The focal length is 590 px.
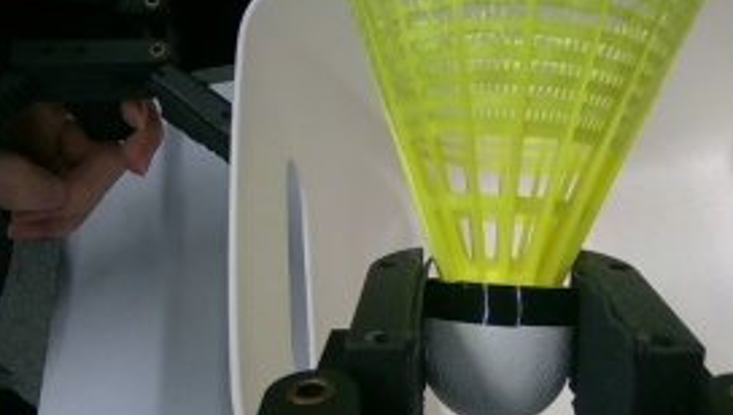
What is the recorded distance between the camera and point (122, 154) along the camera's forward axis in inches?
9.74

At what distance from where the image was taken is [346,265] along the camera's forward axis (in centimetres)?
24.4

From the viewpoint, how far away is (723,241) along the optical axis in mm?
270

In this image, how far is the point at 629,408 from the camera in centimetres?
6.9

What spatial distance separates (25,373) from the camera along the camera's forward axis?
1.079 m

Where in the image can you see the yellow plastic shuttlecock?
[524,103]

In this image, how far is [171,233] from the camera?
1.108 ft

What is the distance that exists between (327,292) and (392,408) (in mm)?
145

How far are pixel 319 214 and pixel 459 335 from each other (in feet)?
0.483

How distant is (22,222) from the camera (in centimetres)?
25.7

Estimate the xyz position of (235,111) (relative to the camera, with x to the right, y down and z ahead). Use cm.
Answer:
(-3.5, -2.6, 16.9)

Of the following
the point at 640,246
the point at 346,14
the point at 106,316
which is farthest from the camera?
the point at 106,316

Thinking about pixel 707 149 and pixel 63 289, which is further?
pixel 63 289

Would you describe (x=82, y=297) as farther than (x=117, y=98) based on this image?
Yes

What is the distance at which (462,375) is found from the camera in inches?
3.46

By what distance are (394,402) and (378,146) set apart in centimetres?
21.4

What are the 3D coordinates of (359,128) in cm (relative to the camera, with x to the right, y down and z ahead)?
(-0.2, -3.5, 26.4)

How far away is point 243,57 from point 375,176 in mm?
117
